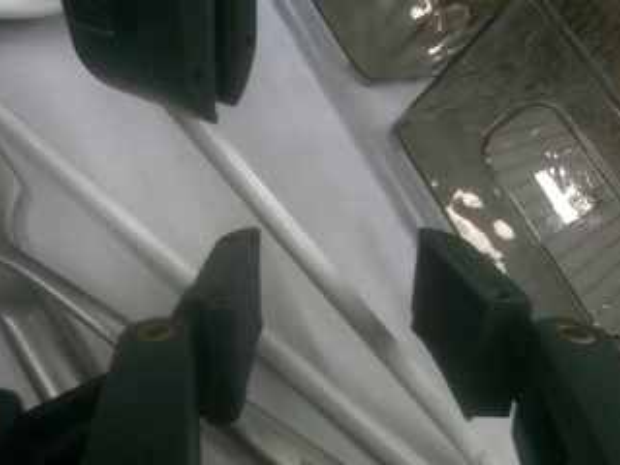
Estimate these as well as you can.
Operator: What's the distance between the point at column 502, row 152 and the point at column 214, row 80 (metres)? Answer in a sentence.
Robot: A string stretched from the point at column 502, row 152 to the point at column 214, row 80 would measure 0.121 m.
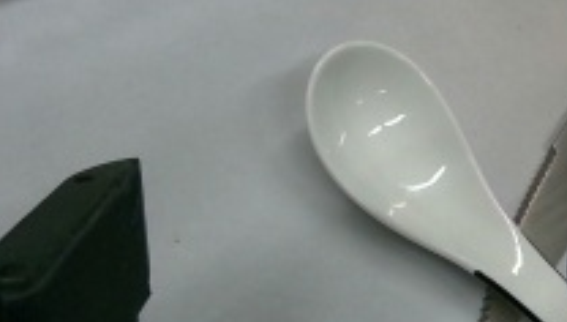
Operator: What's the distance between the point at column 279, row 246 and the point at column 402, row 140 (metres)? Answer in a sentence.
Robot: A string stretched from the point at column 279, row 246 to the point at column 402, row 140 would measure 0.046 m.
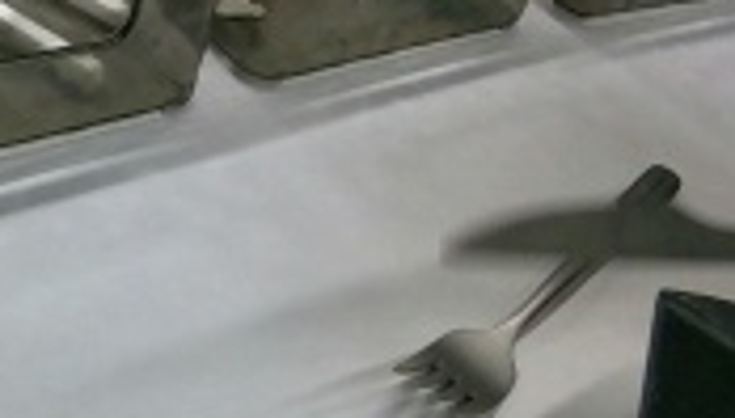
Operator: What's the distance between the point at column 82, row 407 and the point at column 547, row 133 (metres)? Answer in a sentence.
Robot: A string stretched from the point at column 82, row 407 to the point at column 547, row 133 would measure 0.214 m.
